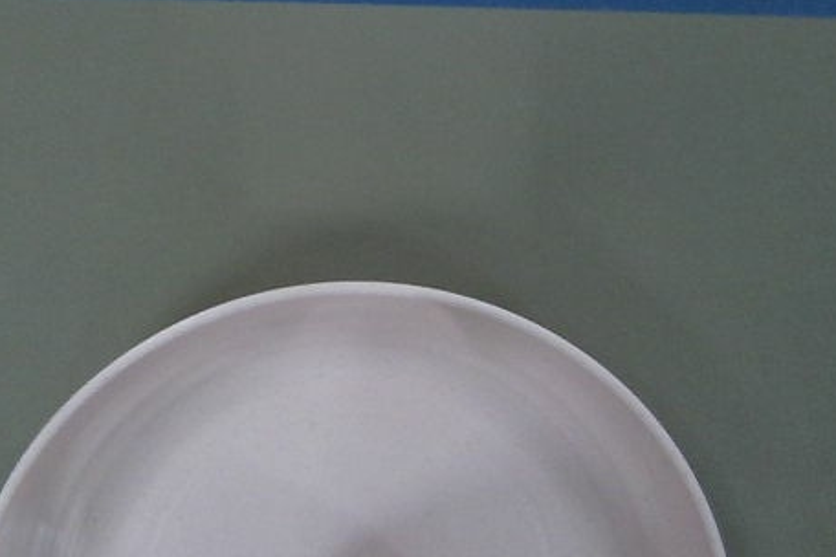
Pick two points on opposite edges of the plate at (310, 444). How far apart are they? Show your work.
True size ~ 16.4 cm
Edge pixels: (19, 463), (684, 463)
Size in pixels = 684 - 19 = 665 px
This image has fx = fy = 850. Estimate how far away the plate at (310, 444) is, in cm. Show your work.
Depth = focal length * true size / size in pixels = 850 * 16.4 / 665 = 21.0 cm
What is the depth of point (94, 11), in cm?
23.0
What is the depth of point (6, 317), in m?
0.24
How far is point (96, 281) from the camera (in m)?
0.24
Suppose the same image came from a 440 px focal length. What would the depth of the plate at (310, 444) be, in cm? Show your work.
Depth = focal length * true size / size in pixels = 440 * 16.4 / 665 = 10.9 cm
